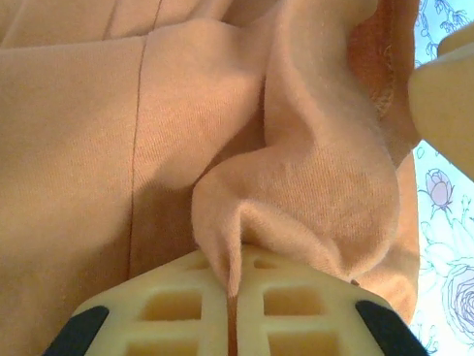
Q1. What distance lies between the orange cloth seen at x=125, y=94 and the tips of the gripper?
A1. Approx. 5.0 cm.

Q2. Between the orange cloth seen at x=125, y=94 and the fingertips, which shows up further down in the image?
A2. The fingertips.

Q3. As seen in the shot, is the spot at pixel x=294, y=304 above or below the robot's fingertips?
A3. Below.

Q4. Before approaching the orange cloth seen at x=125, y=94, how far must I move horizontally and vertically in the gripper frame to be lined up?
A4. Left: 2.7 cm; up: 3.6 cm.

